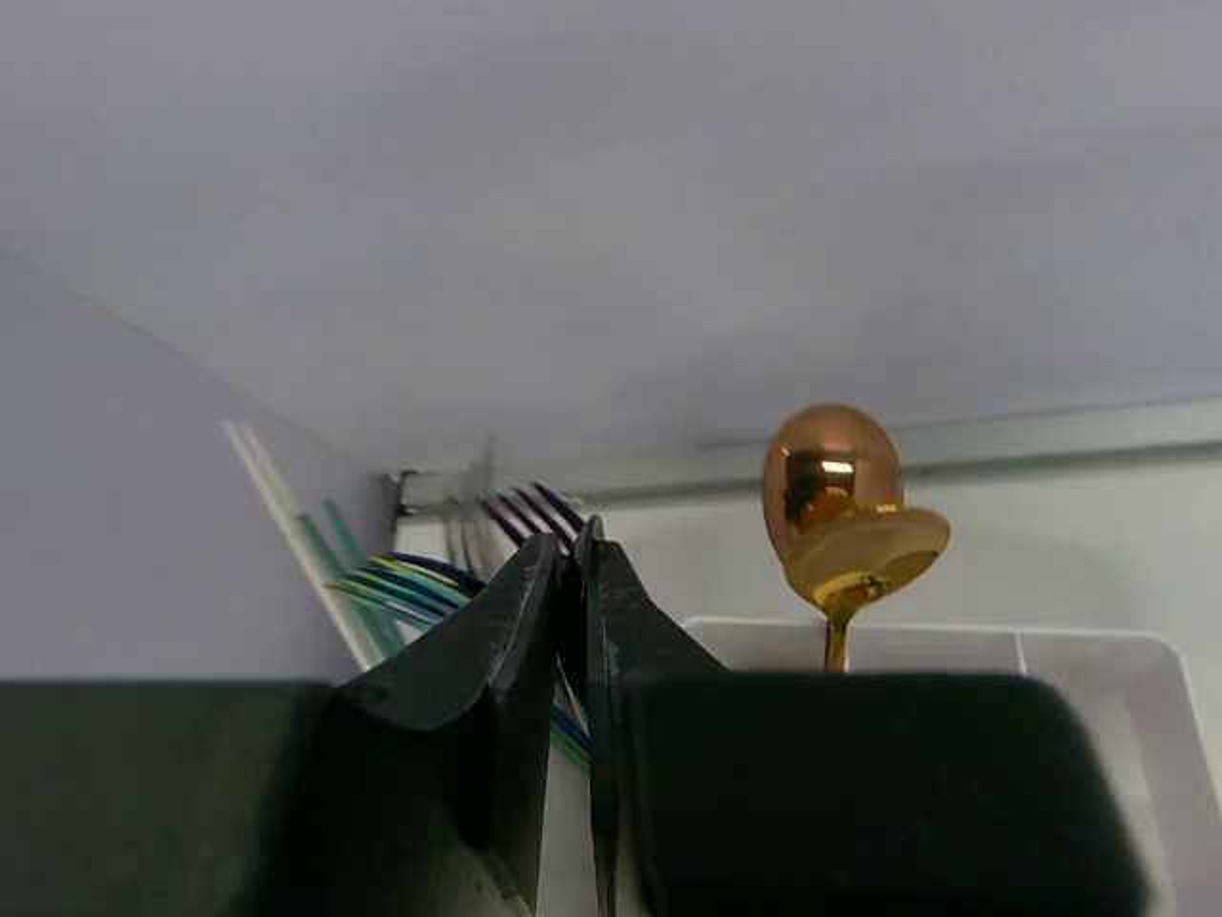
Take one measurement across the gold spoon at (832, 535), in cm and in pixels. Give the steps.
Real span ≈ 3.4 cm
Edge pixels: (780, 559), (904, 505)
Span in the image = √((904 - 780)² + (559 - 505)²) = 135 px
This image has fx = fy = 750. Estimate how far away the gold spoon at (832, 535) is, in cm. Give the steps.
Distance from the camera = focal length × real span / span in the image = 750 × 3.4 / 135 = 18.9 cm
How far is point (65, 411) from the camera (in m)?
0.30
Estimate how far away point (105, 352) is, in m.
0.32
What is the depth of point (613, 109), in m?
0.20
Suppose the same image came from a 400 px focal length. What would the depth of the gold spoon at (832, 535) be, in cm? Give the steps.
Distance from the camera = focal length × real span / span in the image = 400 × 3.4 / 135 = 10.1 cm
